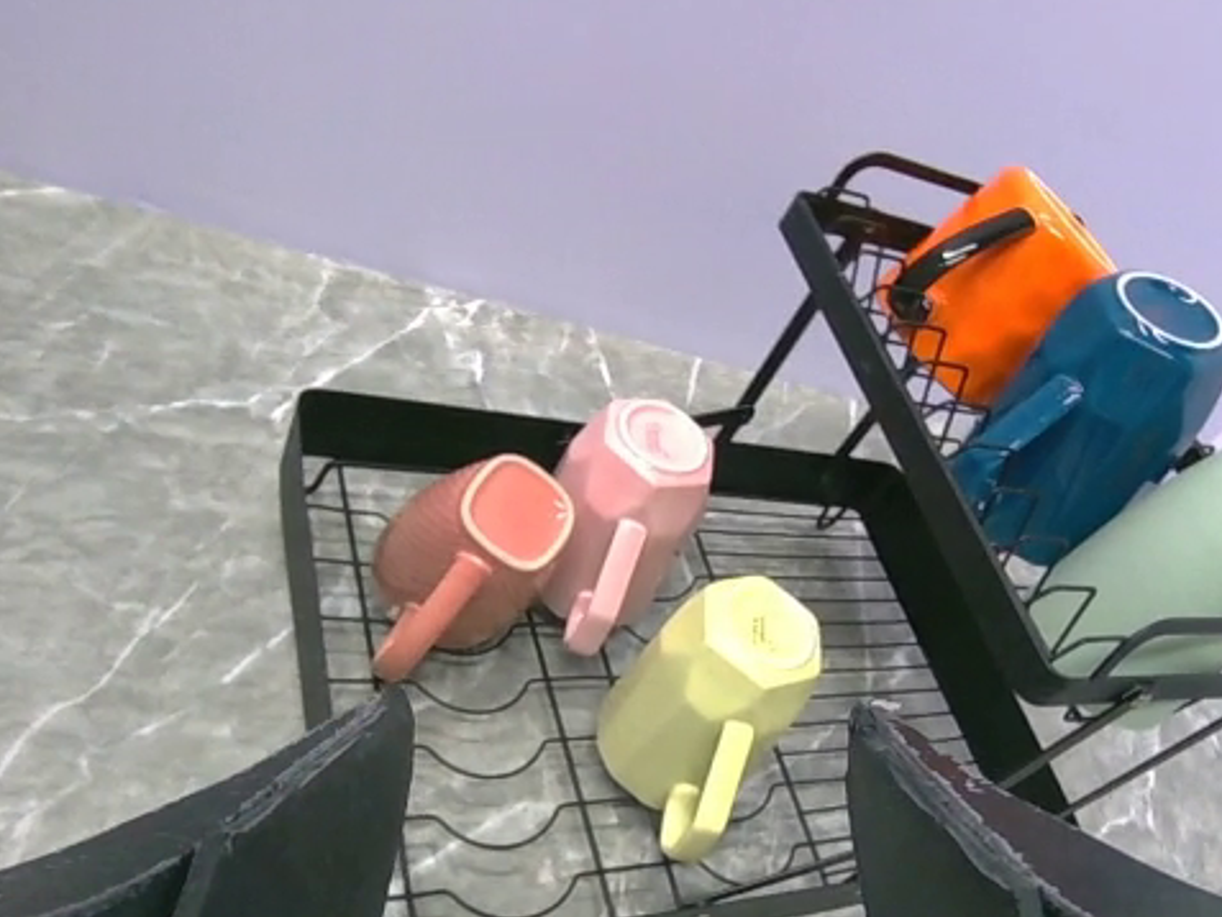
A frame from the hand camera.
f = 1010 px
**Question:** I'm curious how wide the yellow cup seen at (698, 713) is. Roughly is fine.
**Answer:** 0.07 meters

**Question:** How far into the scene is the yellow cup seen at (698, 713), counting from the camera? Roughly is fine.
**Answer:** 0.45 meters

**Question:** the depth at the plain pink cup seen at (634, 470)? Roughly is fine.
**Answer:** 0.48 meters

